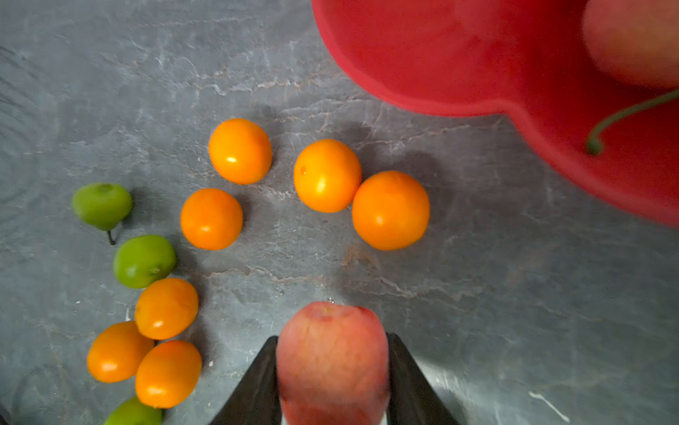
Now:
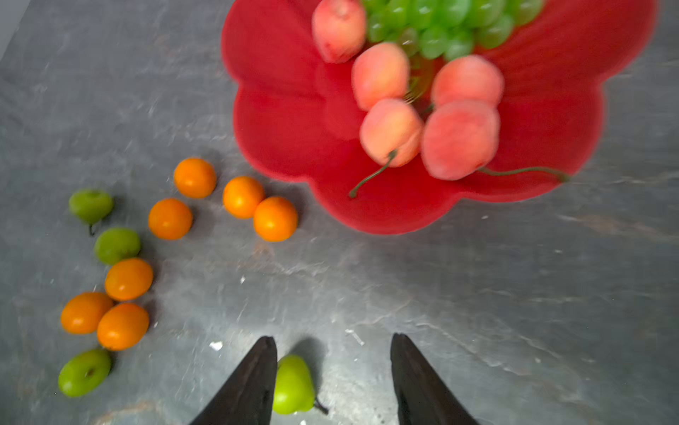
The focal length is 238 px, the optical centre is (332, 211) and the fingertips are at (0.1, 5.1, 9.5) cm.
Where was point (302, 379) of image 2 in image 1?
out of view
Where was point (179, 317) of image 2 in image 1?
[242, 355]
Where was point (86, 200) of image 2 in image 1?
[96, 200]
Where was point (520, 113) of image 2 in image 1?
out of view
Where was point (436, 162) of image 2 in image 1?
out of view
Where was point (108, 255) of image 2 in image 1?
[133, 277]
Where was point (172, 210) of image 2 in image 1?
[214, 207]
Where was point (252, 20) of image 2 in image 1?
out of view
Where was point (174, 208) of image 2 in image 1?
[215, 203]
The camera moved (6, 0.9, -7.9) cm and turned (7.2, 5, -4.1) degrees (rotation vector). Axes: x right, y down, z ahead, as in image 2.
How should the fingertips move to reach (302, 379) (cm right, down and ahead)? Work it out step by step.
Same point in image 1: out of view, so can't triangulate
Estimated depth ≈ 15.8 cm
Right of the camera ≈ -2.0 cm
Down from the camera ≈ 10.4 cm
Offset = (right, down, depth) - fingertips = (-2.0, 10.4, 15.8) - (0.1, 5.1, 9.5) = (-2.1, 5.3, 6.3) cm
If I closed now, would that point be between the fingertips? no
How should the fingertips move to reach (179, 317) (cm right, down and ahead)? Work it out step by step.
Same point in image 1: (242, 355)
Lens distortion: small
Corrected for the turn = (242, 355) rotated by (-7.2, -5, 4.1) degrees = (195, 398)
Disparity in y = 398 - 317 = 81 px
Pixels from centre = 398 - 211 = 187 px
Depth = (focal length · move down - pixels from centre · move ahead) / disparity = (238 · 0.9 - 187 · (-7.9)) / 81 = (214.2 - (-1477.3)) / 81 = 1691.5 / 81 = 20.9 cm
Right of the camera ≈ -13.4 cm
Down from the camera ≈ 8.7 cm
Offset = (right, down, depth) - fingertips = (-13.4, 8.7, 20.9) - (0.1, 5.1, 9.5) = (-13.5, 3.6, 11.4) cm
If I closed now, would that point be between the fingertips? no
